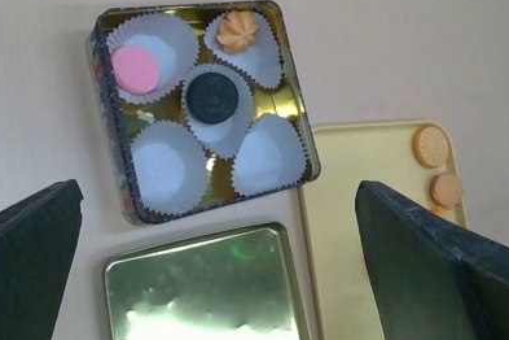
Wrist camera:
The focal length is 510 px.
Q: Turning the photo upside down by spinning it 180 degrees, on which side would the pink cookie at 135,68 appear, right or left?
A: right
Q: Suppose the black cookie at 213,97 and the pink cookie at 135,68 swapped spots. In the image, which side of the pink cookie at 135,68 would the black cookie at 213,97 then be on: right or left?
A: left
